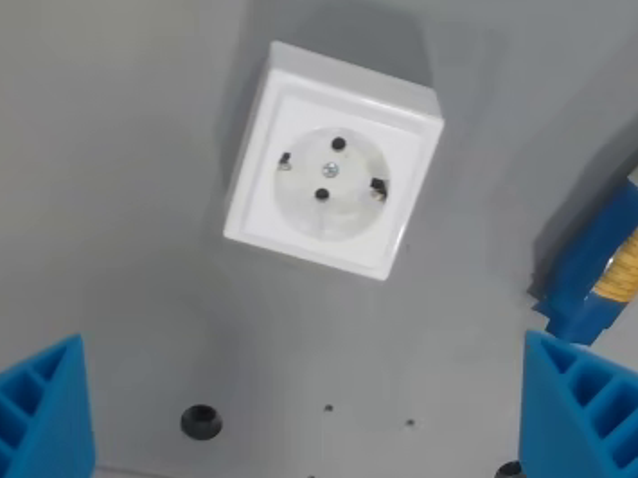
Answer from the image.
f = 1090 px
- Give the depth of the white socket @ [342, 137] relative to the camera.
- ~0.378 m
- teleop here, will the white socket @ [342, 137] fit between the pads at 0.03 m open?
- No
